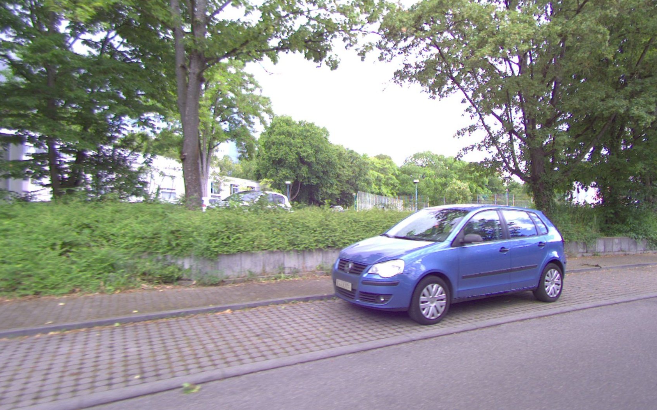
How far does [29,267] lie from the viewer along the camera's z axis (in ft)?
20.0

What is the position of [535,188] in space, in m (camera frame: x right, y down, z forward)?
(6.85, -0.53, 12.45)

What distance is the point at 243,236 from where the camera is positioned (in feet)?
23.4

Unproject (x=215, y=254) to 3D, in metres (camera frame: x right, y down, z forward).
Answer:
(-1.96, 0.83, 6.77)

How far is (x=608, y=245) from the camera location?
11636 mm

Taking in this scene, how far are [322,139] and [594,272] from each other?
5448 cm

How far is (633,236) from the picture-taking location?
11948mm

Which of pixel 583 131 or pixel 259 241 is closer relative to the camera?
pixel 259 241

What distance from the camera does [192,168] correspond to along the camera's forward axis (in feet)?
34.3

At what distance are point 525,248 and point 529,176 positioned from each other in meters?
8.07

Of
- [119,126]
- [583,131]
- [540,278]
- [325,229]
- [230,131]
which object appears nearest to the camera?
[540,278]

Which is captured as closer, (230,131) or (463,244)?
(463,244)

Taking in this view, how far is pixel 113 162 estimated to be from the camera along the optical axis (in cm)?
1206

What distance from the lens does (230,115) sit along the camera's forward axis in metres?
35.6

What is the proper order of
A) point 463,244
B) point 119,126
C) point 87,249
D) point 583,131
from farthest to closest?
point 583,131 > point 119,126 > point 87,249 > point 463,244

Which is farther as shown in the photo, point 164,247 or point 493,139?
point 493,139

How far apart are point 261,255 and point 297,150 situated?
53788 mm

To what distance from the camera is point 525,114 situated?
12547mm

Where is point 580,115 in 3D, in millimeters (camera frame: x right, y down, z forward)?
(9408, -3206, 13911)

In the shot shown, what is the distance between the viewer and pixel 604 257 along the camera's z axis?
976 centimetres

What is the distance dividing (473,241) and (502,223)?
763 mm

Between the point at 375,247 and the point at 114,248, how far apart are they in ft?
15.4

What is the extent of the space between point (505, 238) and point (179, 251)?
5287 millimetres
